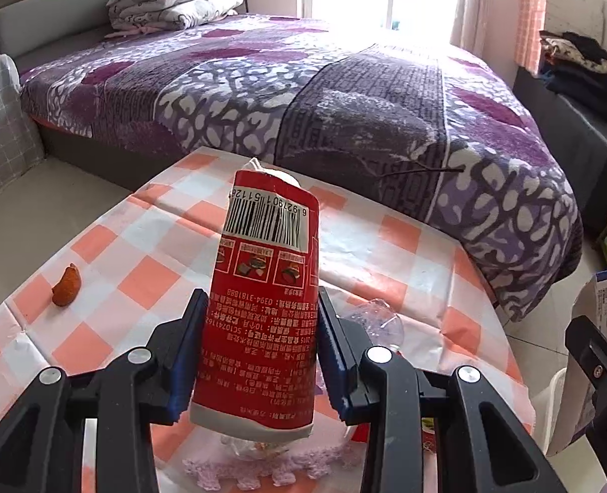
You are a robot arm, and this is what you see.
the depth at the purple bed @ column 316, row 101 (mm)?
The estimated depth of the purple bed @ column 316, row 101 from the camera is 469 mm.
Where in the image can you see the checked table?
column 146, row 261
Point to a red snack packet.
column 266, row 301
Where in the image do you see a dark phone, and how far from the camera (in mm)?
No dark phone in view, so I can't say.
